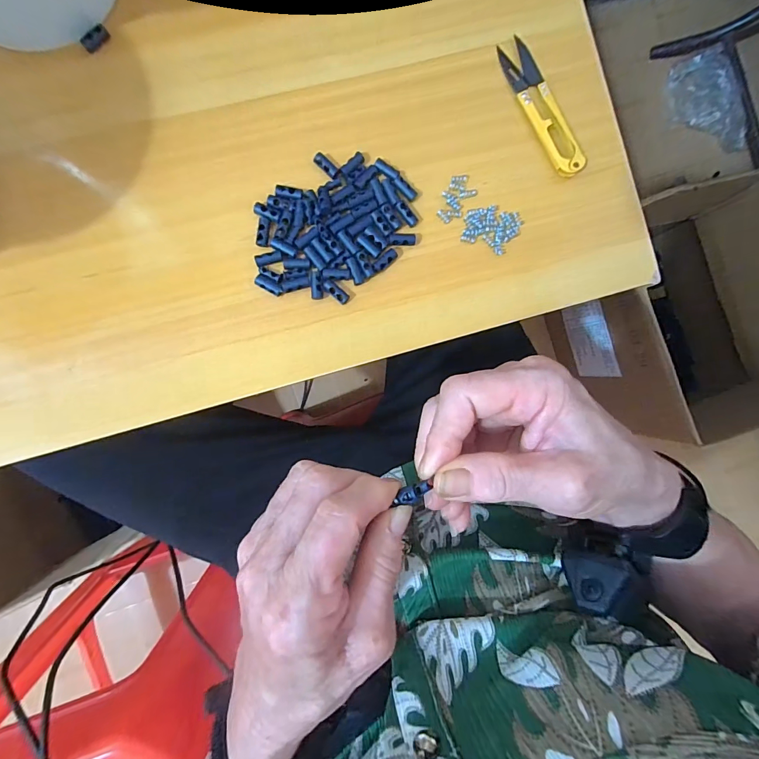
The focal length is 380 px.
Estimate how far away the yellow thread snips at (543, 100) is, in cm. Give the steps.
Opposite edges: (500, 46), (569, 177)
Real size ≈ 10.6 cm
Size in pixels = √((569 − 500)² + (177 − 46)²) = 148 px
Depth = focal length × real size / size in pixels = 380 × 10.6 / 148 = 27.2 cm
